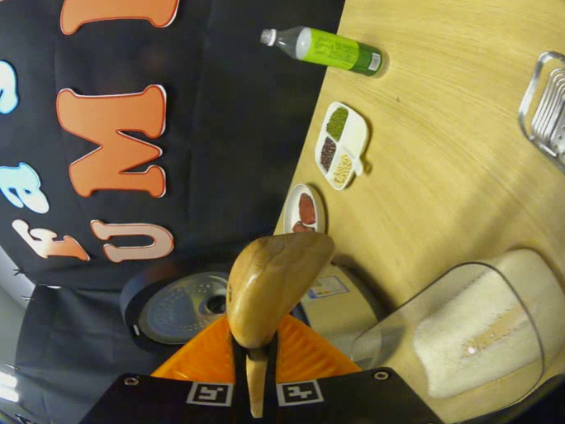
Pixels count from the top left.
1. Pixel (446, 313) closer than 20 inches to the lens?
Yep.
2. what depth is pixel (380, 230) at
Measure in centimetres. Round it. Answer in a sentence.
Measured from the camera, pixel (380, 230) is 40 centimetres away.
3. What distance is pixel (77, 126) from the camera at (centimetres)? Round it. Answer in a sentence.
Pixel (77, 126) sits 47 centimetres from the camera.
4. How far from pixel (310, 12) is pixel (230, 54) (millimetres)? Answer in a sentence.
Pixel (230, 54) and pixel (310, 12) sit about 225 millimetres from each other.
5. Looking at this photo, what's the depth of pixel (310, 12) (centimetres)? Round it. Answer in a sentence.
The camera is separated from pixel (310, 12) by 43 centimetres.
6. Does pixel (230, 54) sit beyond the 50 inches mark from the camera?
Nope.
